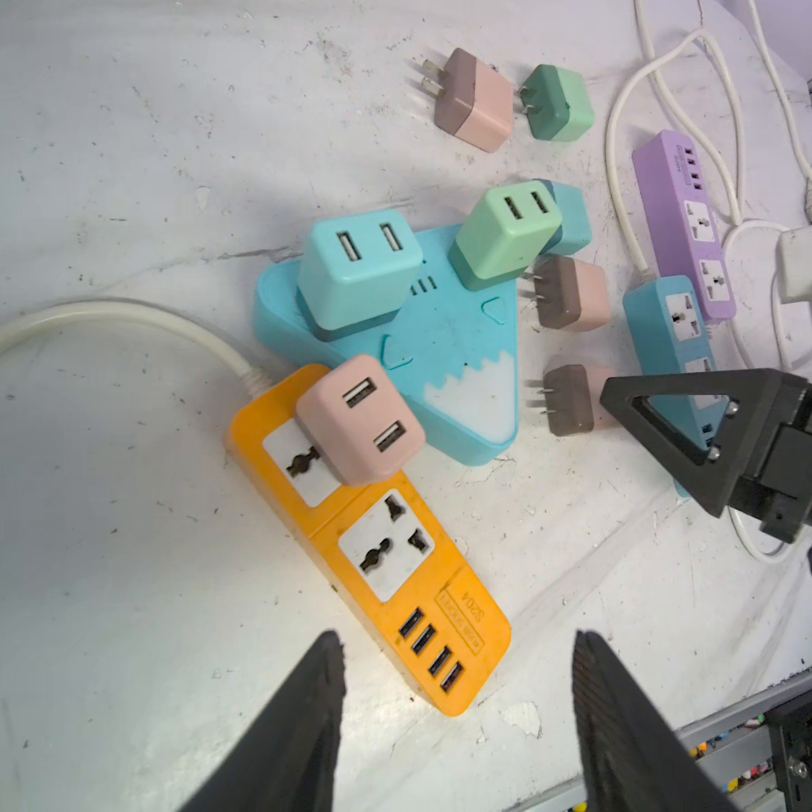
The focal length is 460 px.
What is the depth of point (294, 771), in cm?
6.7
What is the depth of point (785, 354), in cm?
48.7
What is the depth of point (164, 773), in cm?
17.5
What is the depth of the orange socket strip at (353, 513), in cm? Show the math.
Real span: about 15.7 cm
Endpoints: (266, 393), (480, 687)
Apparent span = sqrt((480 - 266)^2 + (687 - 393)^2) = 364 px
Distance = focal length * real span / apparent span = 460 * 15.7 / 364 = 19.8 cm
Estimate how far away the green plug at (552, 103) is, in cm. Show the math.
Real span: about 4.9 cm
Endpoints: (526, 111), (587, 93)
Apparent span = sqrt((587 - 526)^2 + (111 - 93)^2) = 64 px
Distance = focal length * real span / apparent span = 460 * 4.9 / 64 = 35.2 cm
